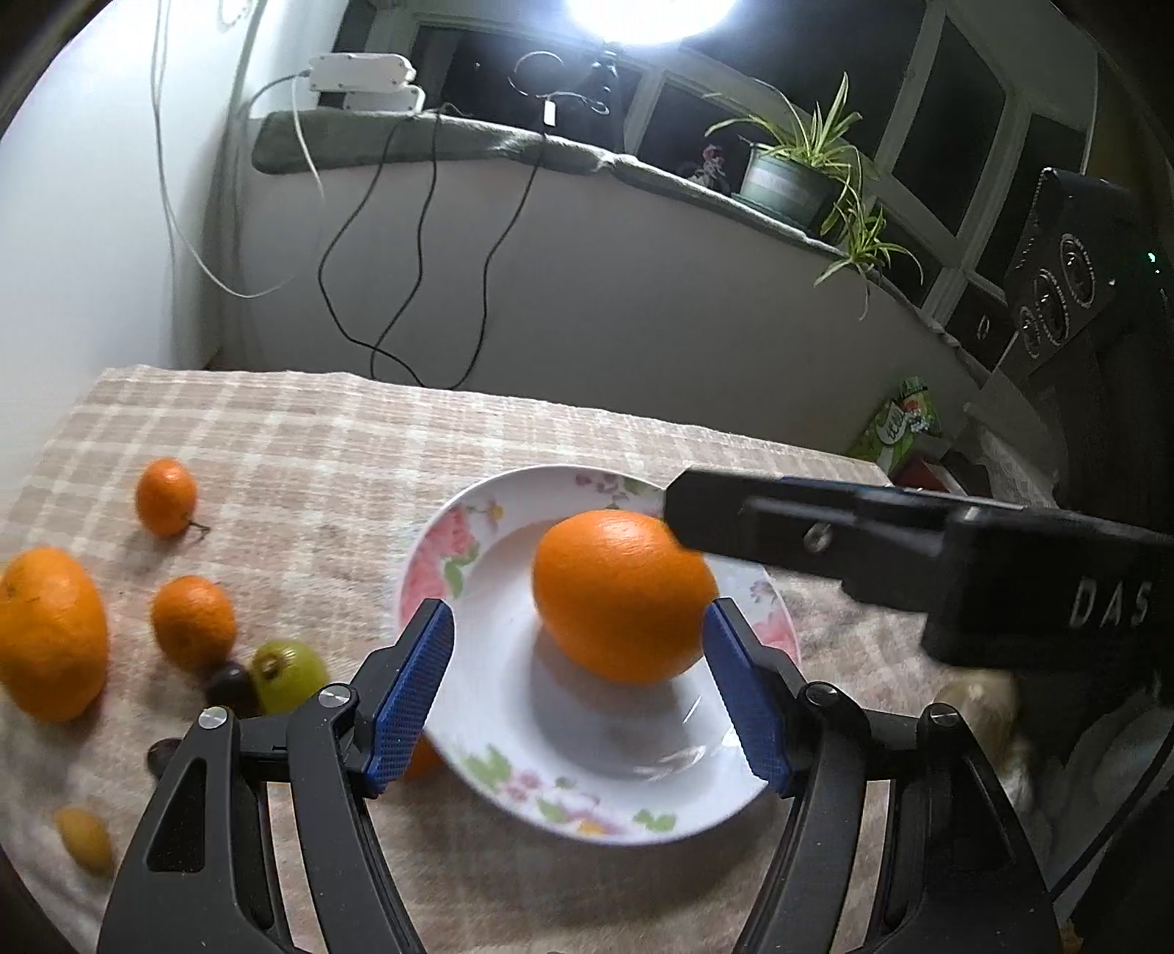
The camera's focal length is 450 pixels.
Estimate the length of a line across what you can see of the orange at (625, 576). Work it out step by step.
Physical size ~ 6.4 cm
Edge pixels: (598, 677), (642, 514)
Size in pixels = sqrt((642 - 598)**2 + (677 - 514)**2) = 169 px
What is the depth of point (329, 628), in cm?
16.4
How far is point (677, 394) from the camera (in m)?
0.69
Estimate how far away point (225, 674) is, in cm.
11.7
